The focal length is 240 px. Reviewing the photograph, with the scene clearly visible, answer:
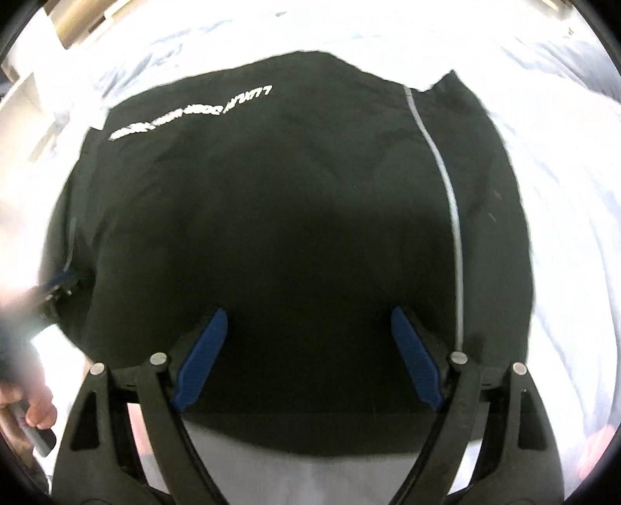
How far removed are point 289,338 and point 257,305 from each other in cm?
2.4

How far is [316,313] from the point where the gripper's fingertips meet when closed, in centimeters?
1.2

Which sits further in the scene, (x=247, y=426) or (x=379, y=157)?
(x=379, y=157)

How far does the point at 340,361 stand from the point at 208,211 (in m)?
0.114

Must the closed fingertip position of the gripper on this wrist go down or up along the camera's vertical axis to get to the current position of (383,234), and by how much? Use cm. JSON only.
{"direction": "up", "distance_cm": 4.6}

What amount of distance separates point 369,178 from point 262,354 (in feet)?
0.385

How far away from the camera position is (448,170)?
0.140m

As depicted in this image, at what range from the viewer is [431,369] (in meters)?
0.068

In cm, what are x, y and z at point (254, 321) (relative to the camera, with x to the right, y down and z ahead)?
(-2.8, 3.6, 12.0)

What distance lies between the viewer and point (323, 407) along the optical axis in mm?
105

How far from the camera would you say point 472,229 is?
12.4 centimetres

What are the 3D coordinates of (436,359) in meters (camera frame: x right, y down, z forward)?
(0.045, 0.038, 0.070)

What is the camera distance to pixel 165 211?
0.136 meters

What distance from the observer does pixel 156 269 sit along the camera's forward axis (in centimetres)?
12.6

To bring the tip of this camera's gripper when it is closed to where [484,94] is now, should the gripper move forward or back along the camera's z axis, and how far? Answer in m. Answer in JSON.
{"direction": "forward", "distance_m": 0.046}

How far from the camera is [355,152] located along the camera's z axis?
0.475ft

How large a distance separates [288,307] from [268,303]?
0.034 ft

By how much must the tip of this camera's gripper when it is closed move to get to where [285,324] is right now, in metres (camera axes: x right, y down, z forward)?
(-0.013, 0.000, -0.011)

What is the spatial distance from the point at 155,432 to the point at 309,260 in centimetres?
10.5

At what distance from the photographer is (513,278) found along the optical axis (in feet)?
0.357

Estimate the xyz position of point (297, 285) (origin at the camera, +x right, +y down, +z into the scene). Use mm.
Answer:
(-6, 17, 123)

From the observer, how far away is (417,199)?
133 millimetres

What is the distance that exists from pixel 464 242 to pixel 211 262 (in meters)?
0.148
